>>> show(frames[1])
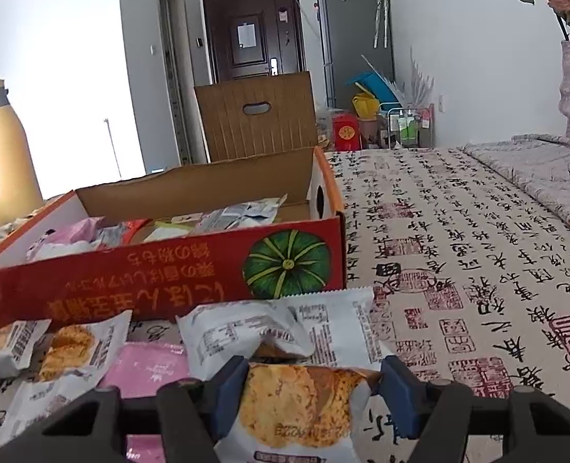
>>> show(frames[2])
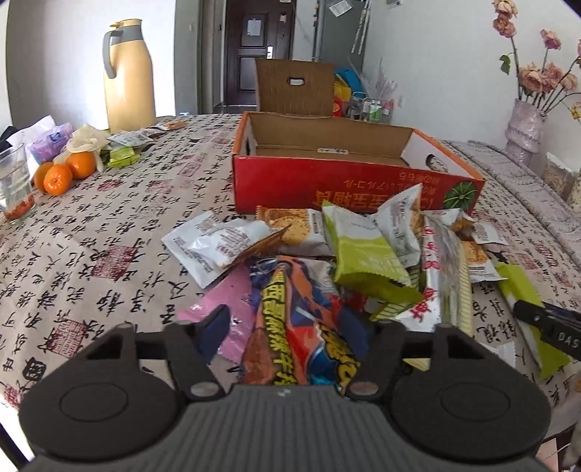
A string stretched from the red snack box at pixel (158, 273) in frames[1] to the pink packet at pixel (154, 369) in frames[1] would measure 7.2 centimetres.
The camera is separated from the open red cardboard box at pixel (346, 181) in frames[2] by 27.8 centimetres.
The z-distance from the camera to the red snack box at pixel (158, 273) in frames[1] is 24.7 centimetres.
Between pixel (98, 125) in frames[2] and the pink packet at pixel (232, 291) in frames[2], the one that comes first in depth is the pink packet at pixel (232, 291) in frames[2].
